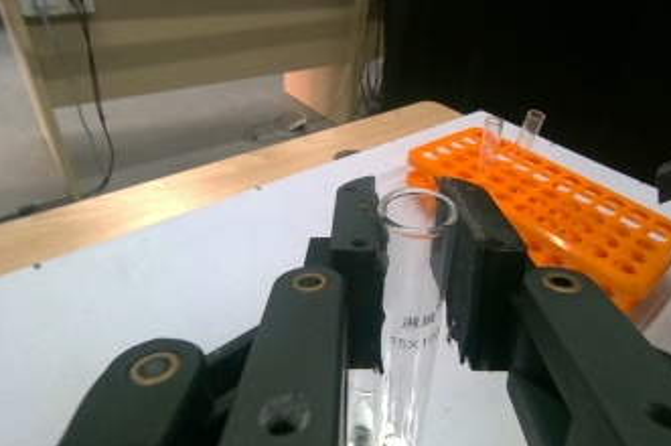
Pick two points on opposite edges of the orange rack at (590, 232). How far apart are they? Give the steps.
Real size ≈ 24.0 cm
Opposite edges: (424, 145), (662, 273)
Apparent size = √((662 - 424)² + (273 - 145)²) = 270 px
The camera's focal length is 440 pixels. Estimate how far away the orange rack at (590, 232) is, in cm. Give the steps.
Distance = focal length × real size / apparent size = 440 × 24.0 / 270 = 39.1 cm
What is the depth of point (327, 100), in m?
2.09
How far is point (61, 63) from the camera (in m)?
1.27
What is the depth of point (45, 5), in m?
1.17
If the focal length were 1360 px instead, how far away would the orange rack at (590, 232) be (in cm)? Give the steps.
Distance = focal length × real size / apparent size = 1360 × 24.0 / 270 = 120.9 cm
